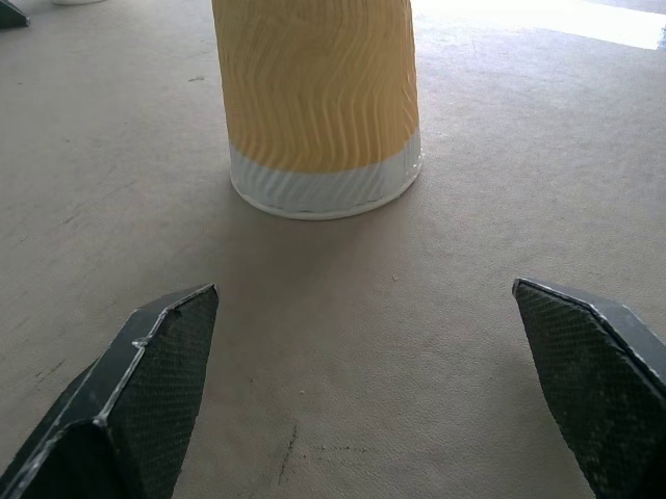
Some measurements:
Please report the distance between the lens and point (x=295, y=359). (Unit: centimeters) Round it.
11 centimeters from the camera.
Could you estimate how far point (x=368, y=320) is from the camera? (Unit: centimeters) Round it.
Somewhere near 12 centimeters.
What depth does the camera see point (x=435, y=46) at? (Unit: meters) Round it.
Close to 0.24 meters.
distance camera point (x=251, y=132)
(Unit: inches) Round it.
5 inches from the camera.
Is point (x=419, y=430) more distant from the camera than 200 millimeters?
No
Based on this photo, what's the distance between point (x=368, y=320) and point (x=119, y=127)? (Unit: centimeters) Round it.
That's roughly 16 centimeters.
